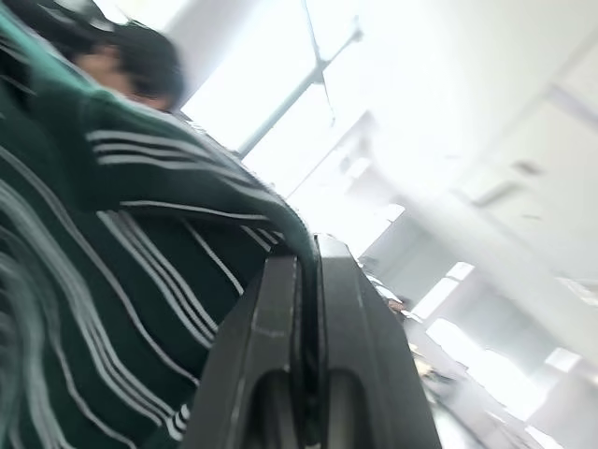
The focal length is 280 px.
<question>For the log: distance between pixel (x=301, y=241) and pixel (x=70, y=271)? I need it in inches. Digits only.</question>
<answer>4.4</answer>
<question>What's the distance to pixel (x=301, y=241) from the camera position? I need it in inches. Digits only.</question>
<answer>3.2</answer>
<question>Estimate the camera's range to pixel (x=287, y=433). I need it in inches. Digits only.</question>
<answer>2.3</answer>
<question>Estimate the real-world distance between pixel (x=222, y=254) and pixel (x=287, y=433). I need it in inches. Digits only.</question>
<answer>2.4</answer>
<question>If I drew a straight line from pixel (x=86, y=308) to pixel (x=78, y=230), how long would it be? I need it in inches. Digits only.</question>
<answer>1.3</answer>
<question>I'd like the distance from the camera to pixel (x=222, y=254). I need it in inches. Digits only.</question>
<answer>4.0</answer>
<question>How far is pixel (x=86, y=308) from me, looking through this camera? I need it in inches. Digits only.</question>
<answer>4.8</answer>
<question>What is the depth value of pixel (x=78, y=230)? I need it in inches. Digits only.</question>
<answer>4.6</answer>
